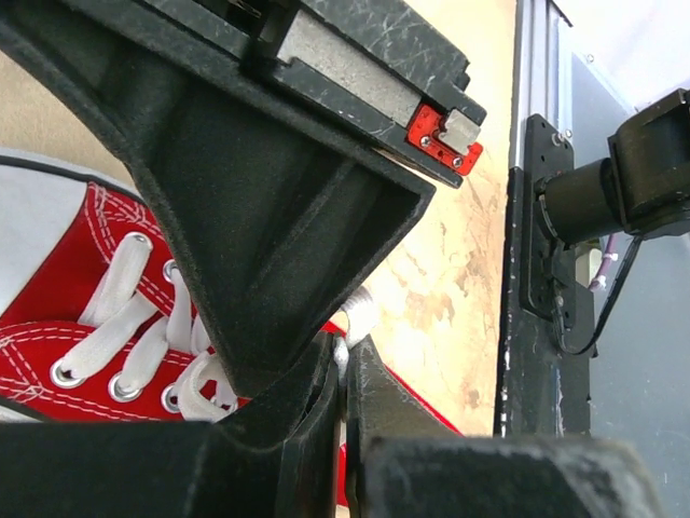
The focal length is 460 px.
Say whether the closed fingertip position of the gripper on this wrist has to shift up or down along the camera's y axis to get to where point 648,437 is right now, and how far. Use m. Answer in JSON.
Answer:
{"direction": "down", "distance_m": 0.149}

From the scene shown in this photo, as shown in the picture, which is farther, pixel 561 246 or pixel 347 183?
pixel 561 246

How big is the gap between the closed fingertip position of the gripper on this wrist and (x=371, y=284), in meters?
0.13

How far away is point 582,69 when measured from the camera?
1.801ft

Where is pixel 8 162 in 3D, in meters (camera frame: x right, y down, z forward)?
(-0.104, -0.030, 0.148)

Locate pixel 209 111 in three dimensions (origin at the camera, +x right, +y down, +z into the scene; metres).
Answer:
(-0.026, -0.029, 0.092)

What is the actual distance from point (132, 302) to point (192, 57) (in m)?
0.11

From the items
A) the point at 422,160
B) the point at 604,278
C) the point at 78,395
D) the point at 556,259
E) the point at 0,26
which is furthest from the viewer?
the point at 604,278

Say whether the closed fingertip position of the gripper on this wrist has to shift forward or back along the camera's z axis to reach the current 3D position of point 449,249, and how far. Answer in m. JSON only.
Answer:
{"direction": "forward", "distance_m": 0.183}

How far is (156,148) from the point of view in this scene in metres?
0.09

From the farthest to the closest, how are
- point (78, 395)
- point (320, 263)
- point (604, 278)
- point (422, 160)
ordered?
point (604, 278)
point (78, 395)
point (320, 263)
point (422, 160)

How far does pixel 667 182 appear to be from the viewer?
29.7 cm

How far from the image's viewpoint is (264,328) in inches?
4.88

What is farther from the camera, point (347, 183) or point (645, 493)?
point (347, 183)

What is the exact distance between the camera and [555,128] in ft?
1.51

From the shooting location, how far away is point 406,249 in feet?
1.00

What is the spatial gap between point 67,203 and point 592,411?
40.7cm

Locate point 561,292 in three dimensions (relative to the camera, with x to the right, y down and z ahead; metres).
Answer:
(0.186, 0.029, 0.387)

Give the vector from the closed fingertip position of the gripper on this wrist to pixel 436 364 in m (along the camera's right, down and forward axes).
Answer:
(0.059, 0.042, 0.150)

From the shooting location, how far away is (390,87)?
8.6cm

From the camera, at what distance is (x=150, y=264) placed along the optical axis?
166 millimetres

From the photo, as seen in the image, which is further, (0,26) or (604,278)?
(604,278)

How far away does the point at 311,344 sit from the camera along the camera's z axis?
0.414ft

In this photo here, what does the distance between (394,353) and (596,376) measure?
23.7 cm

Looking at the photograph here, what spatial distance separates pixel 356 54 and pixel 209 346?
0.12 meters

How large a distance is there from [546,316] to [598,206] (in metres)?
0.10

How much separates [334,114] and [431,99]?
1.9 cm
